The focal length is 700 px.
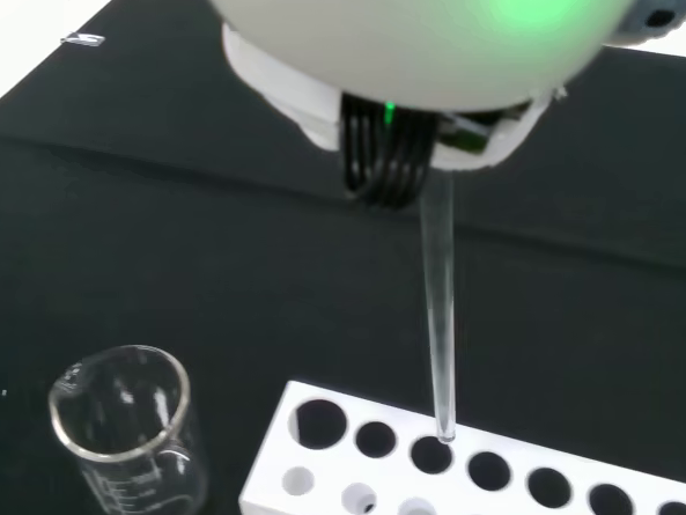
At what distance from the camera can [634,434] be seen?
459mm

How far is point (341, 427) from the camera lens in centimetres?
37.6

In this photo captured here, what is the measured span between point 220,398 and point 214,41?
1.588 feet

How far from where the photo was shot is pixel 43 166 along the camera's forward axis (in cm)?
65.4

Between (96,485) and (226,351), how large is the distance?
0.148 metres

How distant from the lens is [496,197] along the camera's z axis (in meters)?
0.621

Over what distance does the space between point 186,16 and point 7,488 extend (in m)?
0.601

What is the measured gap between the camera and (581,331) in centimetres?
51.7

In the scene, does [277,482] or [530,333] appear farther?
[530,333]

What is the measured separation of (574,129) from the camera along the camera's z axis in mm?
690

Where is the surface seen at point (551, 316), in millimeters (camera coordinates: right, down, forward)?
(155, 44, 526)

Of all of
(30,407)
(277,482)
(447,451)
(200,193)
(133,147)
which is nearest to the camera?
(277,482)

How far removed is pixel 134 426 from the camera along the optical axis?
425 mm

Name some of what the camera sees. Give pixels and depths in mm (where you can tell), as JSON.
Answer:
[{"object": "beaker", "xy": [127, 433]}, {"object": "rod", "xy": [436, 311]}, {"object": "rack", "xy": [480, 475], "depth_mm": 381}]

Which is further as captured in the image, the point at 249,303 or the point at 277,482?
the point at 249,303

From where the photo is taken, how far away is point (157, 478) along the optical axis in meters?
0.371

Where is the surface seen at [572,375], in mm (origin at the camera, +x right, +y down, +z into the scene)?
(158, 82, 490)

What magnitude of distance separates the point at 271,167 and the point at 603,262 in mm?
300
